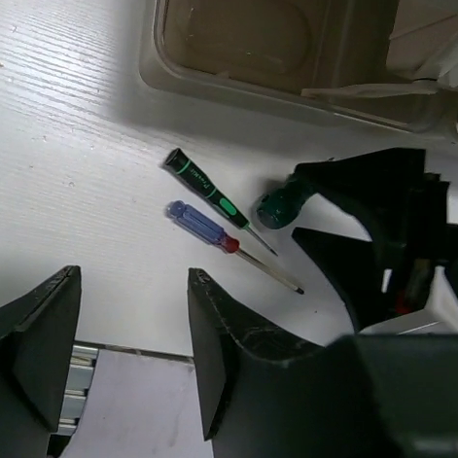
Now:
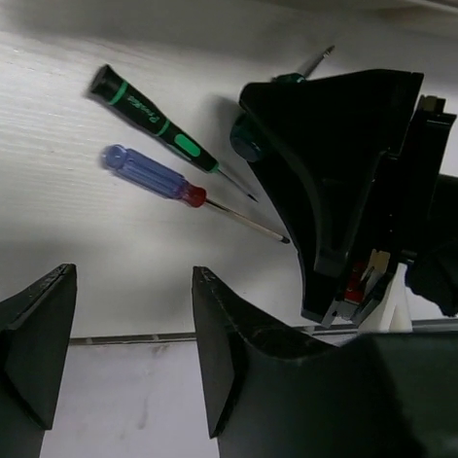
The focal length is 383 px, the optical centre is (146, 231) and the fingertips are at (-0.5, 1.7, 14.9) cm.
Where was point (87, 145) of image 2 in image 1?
[158, 199]
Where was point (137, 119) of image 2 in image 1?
[194, 185]
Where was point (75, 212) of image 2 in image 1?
[143, 246]
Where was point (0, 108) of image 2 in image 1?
[106, 169]
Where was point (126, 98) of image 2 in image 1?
[189, 170]
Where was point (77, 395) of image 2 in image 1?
[123, 400]
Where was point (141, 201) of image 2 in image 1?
[190, 244]
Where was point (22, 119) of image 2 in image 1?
[119, 178]
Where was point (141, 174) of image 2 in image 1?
[193, 223]
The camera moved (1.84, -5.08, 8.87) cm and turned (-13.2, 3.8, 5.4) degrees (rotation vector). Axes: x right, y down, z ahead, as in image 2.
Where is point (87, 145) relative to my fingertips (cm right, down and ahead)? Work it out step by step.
Same point in image 1: (158, 199)
Lens distortion: small
Without the rotation = (158, 199) rotated by (13.2, -3.8, -5.4) degrees = (125, 107)
Disparity in x = 125 - 87 = 38 px
Pixels from centre = 125 - 146 = -21 px
Depth = (focal length * move right - pixels from centre * move ahead) / disparity = (383 * 1.84 - (-21) * 8.87) / 38 = (704.72 - (-186.27)) / 38 = 890.99 / 38 = 23.4 cm
Right of the camera = (x - centre x) * depth / focal length = (87 - 146) * 23.4 / 383 = -3.6 cm
Down from the camera = (y - centre y) * depth / focal length = (145 - 231) * 23.4 / 383 = -5.3 cm
From the fingertips = (right, down, depth) - fingertips = (-3.6, -5.3, 23.4) - (-0.5, 1.7, 14.9) = (-3.1, -7.0, 8.5) cm
Between the fingers? no
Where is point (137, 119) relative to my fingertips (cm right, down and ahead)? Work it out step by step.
Same point in image 1: (194, 185)
Lens distortion: small
Without the rotation = (194, 185) rotated by (13.2, -3.8, -5.4) degrees = (161, 88)
Disparity in y = 88 - 119 = -31 px
Pixels from centre = 88 - 231 = -143 px
Depth = (focal length * move down - pixels from centre * move ahead) / disparity = (383 * (-5.08) - (-143) * 8.87) / (-31) = (-1945.64 - (-1268.41)) / (-31) = -677.23 / (-31) = 21.8 cm
Right of the camera = (x - centre x) * depth / focal length = (137 - 146) * 21.8 / 383 = -0.5 cm
Down from the camera = (y - centre y) * depth / focal length = (119 - 231) * 21.8 / 383 = -6.4 cm
From the fingertips = (right, down, depth) - fingertips = (-0.5, -6.4, 21.8) - (-0.5, 1.7, 14.9) = (0.0, -8.1, 6.9) cm
Between the fingers? no
